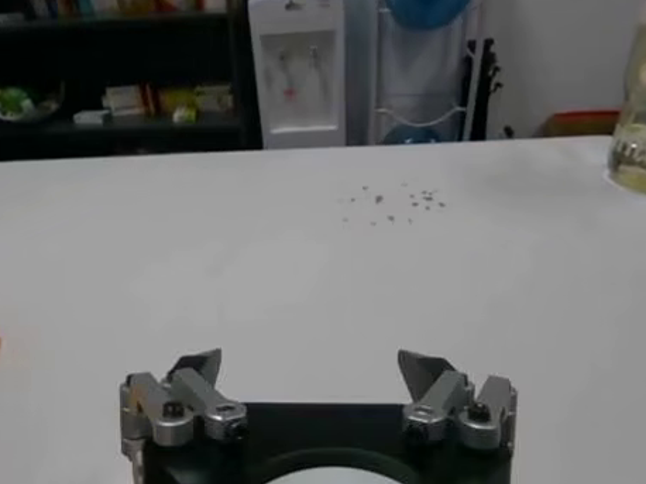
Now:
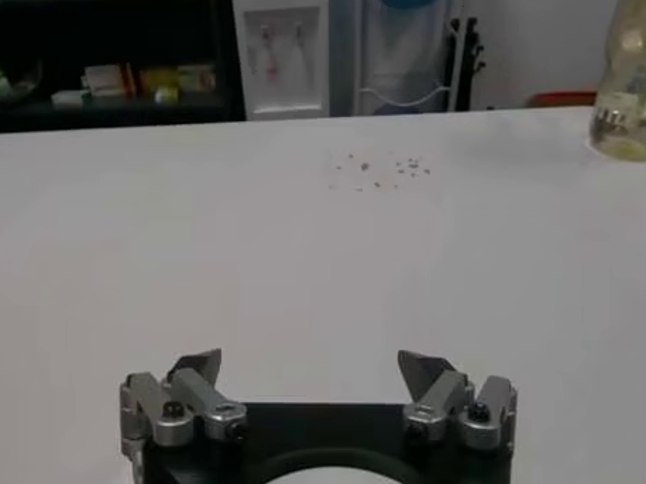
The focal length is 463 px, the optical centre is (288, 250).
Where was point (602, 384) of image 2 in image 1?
[624, 436]
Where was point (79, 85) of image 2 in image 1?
[100, 105]
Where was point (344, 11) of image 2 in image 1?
[360, 33]
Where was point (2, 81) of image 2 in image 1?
[26, 101]
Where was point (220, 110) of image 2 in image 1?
[237, 130]
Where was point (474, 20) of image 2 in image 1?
[491, 41]
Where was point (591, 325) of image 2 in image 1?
[611, 371]
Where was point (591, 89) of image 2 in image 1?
[611, 109]
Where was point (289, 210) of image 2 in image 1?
[304, 244]
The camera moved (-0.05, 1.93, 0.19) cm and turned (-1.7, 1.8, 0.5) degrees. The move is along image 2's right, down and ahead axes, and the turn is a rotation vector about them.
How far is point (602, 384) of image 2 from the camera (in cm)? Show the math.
In image 1: (624, 436)
Lens distortion: small
Corrected for the turn = (624, 436) rotated by (1.7, -1.8, -0.5) degrees = (600, 414)
Parallax in y = 414 - 384 = 30 px
Pixels from centre = 414 - 250 = 164 px
Depth = (focal length * move down - pixels from centre * move ahead) / parallax = (463 * 1.93 - 164 * 0.19) / 30 = (893.59 - 31.16) / 30 = 862.43 / 30 = 28.7 cm
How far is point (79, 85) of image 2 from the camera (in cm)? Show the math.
In image 1: (100, 105)
Lens distortion: small
Corrected for the turn = (100, 105) rotated by (1.7, -1.8, -0.5) degrees = (80, 89)
Parallax in y = 89 - 85 = 4 px, too small to triangulate
Depth: about 196.9 cm
